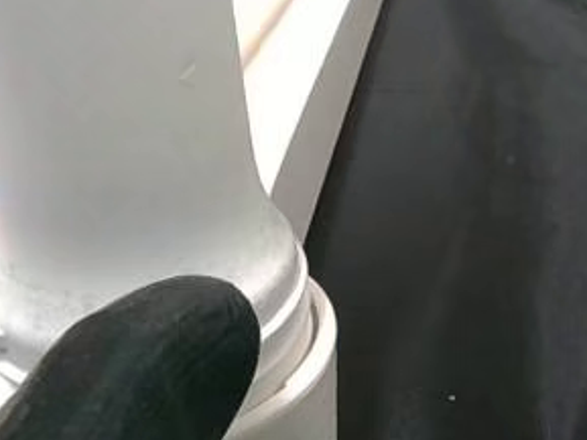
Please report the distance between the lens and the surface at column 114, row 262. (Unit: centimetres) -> In this image, the depth of the surface at column 114, row 262 is roughly 10.4 centimetres.
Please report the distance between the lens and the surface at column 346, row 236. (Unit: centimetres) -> In this image, the depth of the surface at column 346, row 236 is roughly 22.8 centimetres.
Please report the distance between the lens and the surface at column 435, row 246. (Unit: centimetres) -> In this image, the depth of the surface at column 435, row 246 is roughly 22.0 centimetres.
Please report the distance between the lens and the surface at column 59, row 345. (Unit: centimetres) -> In this image, the depth of the surface at column 59, row 345 is roughly 8.1 centimetres.
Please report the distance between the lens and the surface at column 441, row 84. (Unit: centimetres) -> In this image, the depth of the surface at column 441, row 84 is roughly 32.6 centimetres.
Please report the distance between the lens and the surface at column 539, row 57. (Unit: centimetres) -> In this image, the depth of the surface at column 539, row 57 is roughly 34.4 centimetres.
